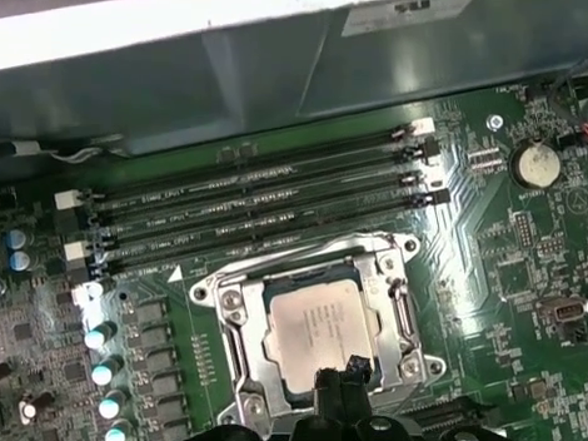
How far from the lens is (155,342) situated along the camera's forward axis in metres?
0.211

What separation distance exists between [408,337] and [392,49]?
0.426 ft

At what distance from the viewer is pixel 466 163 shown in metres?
0.226

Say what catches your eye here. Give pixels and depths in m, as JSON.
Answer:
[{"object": "motherboard socket", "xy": [239, 321], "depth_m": 0.217}]

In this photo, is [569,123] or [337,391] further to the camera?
[569,123]

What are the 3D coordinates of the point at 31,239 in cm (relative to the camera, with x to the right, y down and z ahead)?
(-11.2, 0.8, 21.4)

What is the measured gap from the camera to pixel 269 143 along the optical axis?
22.0 cm

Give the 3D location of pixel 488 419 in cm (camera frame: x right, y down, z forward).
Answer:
(8.6, 8.8, 22.0)

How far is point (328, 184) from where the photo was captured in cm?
22.0

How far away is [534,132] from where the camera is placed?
22.9cm

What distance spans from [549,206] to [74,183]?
0.216 metres

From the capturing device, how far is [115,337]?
0.217m

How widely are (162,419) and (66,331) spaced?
0.055 meters

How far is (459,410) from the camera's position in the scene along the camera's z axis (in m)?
0.221

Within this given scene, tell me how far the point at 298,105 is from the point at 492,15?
8.3 centimetres

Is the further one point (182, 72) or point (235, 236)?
point (235, 236)

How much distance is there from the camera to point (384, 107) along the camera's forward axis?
0.220m
